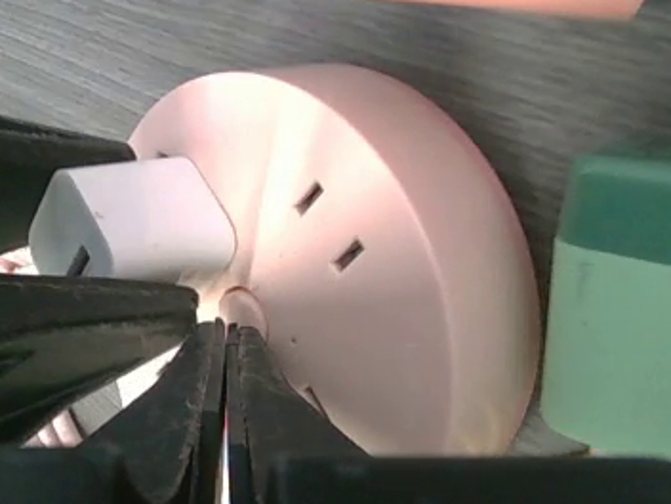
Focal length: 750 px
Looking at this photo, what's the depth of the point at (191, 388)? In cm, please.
10.3

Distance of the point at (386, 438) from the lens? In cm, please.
13.0

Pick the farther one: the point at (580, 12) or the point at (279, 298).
point at (279, 298)

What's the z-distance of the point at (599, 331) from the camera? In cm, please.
11.3

